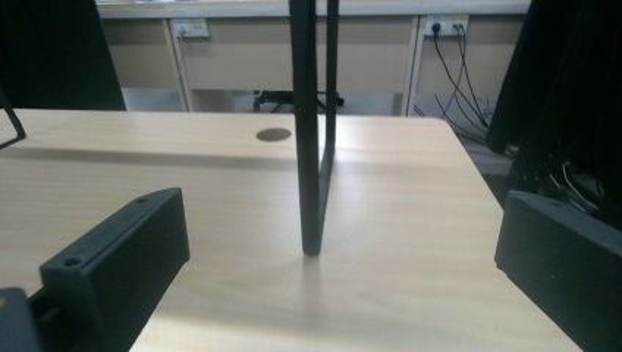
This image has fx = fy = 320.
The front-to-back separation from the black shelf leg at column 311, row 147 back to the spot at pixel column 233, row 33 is 1.34 metres.
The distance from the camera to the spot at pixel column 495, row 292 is 0.21 metres.
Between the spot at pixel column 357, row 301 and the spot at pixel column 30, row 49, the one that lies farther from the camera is the spot at pixel column 30, row 49.
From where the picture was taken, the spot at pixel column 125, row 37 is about 1.63 metres away.
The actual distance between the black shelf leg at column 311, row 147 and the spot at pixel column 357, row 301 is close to 0.11 metres.
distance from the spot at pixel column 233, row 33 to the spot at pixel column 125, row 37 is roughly 0.59 metres
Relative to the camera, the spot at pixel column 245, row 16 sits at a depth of 1.47 metres.
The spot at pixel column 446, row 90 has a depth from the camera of 1.50 metres.
